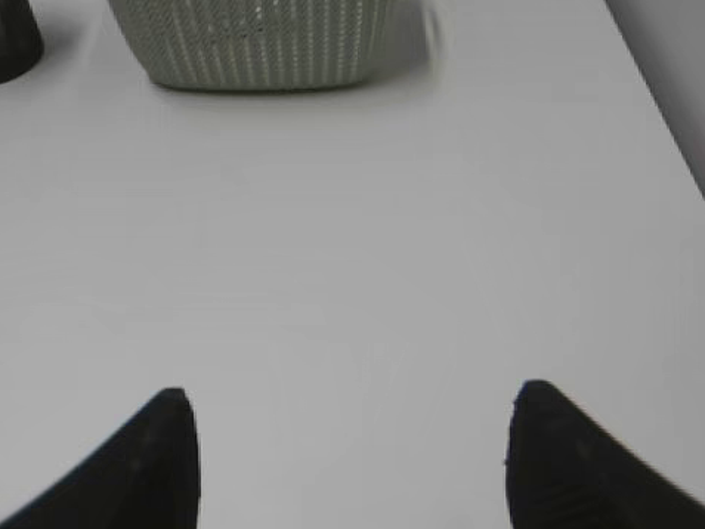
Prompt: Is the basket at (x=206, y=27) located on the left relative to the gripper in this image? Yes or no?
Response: yes

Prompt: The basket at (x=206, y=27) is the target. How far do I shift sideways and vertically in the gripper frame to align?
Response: The alignment correction needed for the basket at (x=206, y=27) in the gripper frame is 0.087 m left and 0.036 m up.

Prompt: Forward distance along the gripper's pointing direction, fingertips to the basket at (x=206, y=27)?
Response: Projected onto the approach axis, the distance from the fingertips to the basket at (x=206, y=27) comes to 0.381 m.

